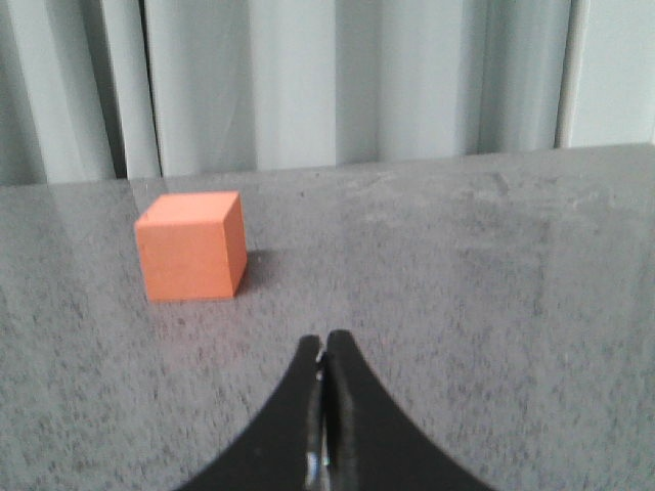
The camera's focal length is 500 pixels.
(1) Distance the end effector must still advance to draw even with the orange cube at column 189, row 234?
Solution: 221 mm forward.
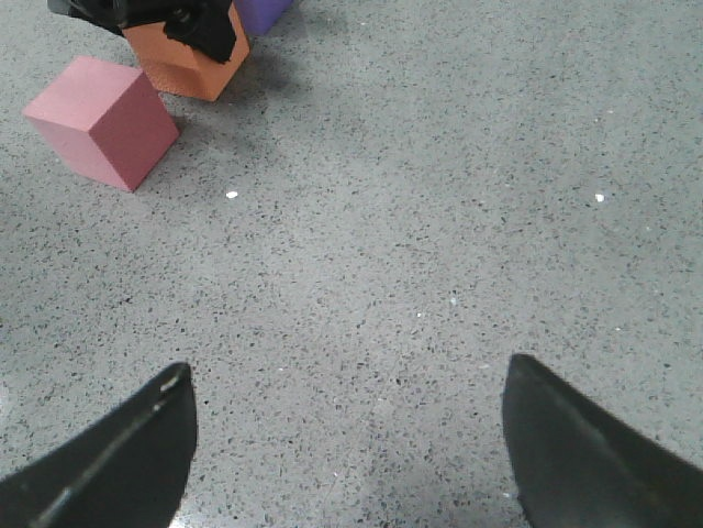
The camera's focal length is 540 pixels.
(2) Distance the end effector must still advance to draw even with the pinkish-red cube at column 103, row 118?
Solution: 249 mm forward.
